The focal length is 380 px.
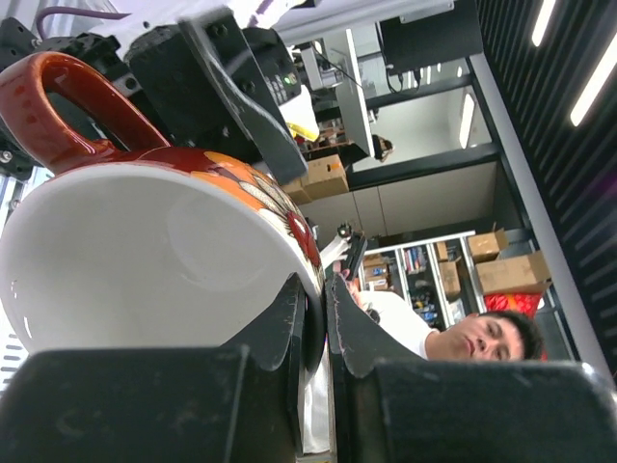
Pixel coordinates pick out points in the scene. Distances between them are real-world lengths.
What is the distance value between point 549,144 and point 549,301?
1.527 metres

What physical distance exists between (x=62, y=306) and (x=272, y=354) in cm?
12.2

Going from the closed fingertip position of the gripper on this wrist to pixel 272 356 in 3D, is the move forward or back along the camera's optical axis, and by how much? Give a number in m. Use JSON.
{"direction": "back", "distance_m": 0.079}

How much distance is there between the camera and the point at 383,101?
16.203 ft

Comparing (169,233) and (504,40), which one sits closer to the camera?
(169,233)

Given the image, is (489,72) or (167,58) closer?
(167,58)

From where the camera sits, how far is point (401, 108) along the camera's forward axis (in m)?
4.882

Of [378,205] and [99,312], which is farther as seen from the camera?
[378,205]

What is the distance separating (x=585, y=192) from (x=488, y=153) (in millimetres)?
1087

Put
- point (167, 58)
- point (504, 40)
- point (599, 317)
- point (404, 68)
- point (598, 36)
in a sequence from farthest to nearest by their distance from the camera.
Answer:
1. point (504, 40)
2. point (599, 317)
3. point (598, 36)
4. point (404, 68)
5. point (167, 58)

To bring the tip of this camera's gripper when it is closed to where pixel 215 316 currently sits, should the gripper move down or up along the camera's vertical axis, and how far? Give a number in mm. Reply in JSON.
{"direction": "down", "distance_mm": 21}

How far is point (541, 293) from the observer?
11.521ft

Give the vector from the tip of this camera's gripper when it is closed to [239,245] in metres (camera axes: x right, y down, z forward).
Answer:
(-0.033, -0.013, 0.017)

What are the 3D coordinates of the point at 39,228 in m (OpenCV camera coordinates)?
(-0.094, -0.001, 0.128)

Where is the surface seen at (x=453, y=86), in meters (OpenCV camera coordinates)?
(1.773, -1.844, 4.735)

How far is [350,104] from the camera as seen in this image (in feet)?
3.405

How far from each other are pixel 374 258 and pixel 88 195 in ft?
12.548

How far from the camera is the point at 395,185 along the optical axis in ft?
13.918

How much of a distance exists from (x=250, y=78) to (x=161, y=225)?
0.095 meters

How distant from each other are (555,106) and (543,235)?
4.015 feet

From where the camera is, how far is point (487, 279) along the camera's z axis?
3.466m

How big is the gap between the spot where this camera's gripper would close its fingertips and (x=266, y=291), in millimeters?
32

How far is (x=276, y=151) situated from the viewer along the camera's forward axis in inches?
8.41

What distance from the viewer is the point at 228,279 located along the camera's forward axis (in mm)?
176

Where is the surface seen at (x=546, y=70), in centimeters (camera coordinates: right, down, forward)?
(215.5, -149.3, 344.9)

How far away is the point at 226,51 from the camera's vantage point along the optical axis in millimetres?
193

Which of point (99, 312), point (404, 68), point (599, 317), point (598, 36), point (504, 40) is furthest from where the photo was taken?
point (504, 40)
